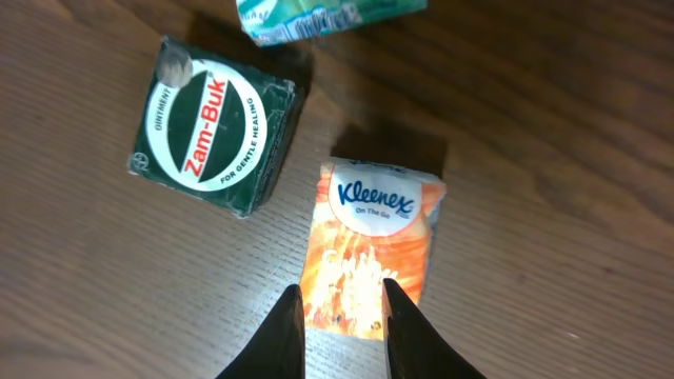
sensor-to-point (158, 157) distance: 151 mm
point (563, 267) camera range: 159 mm
point (149, 117) z-depth: 149 mm
point (563, 340) camera distance: 164 mm
camera range to point (448, 24): 151 mm
camera distance point (107, 241) minus point (579, 125): 38 mm
